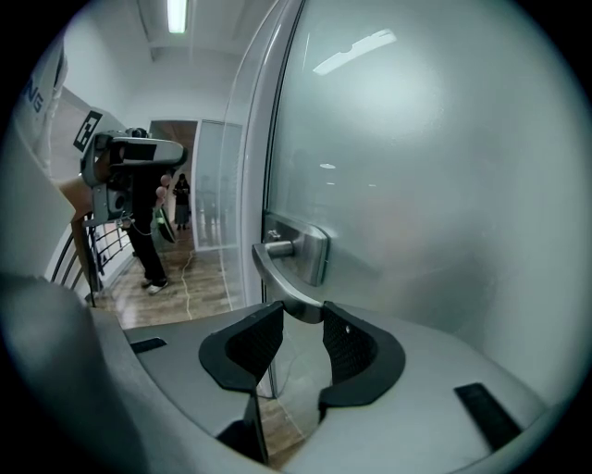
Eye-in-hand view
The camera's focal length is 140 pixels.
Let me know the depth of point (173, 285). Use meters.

~1.299 meters

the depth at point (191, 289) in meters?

~1.333 meters

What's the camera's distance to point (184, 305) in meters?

~1.110 meters

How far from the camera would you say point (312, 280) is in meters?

~0.212 meters

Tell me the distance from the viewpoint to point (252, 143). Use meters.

~0.245 meters

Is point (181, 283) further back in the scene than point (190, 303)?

yes

